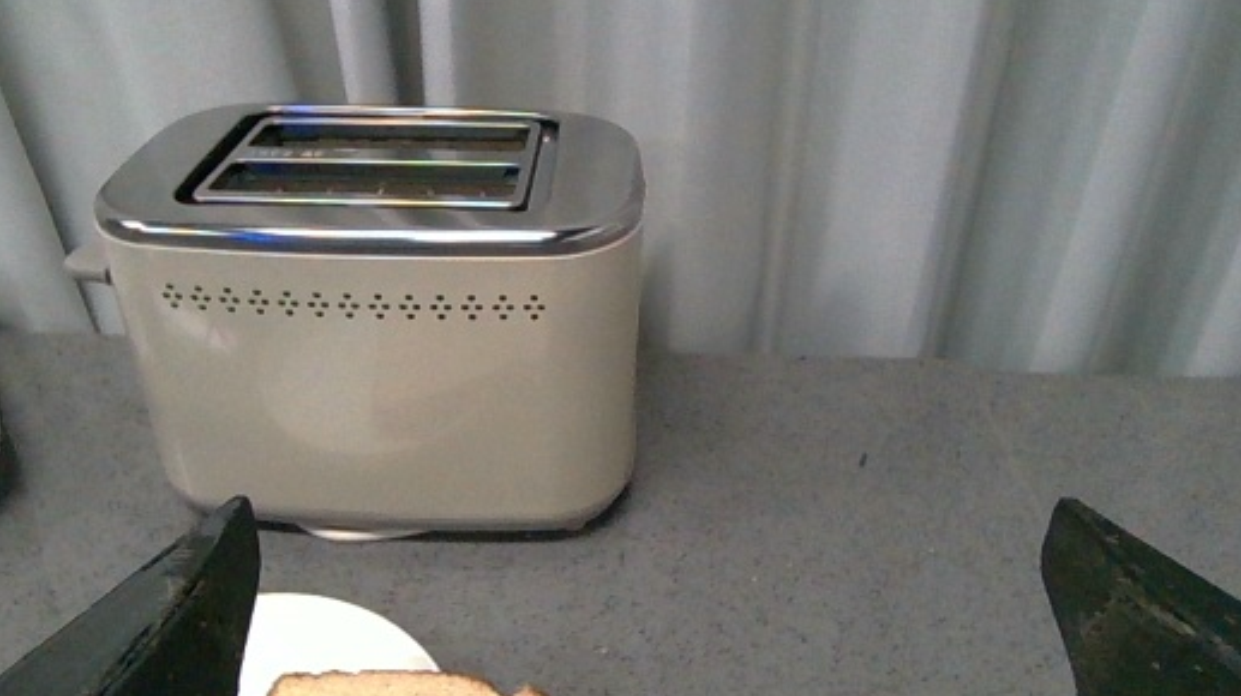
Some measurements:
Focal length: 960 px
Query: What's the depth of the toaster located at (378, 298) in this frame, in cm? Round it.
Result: 41
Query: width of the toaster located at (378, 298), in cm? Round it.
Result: 23
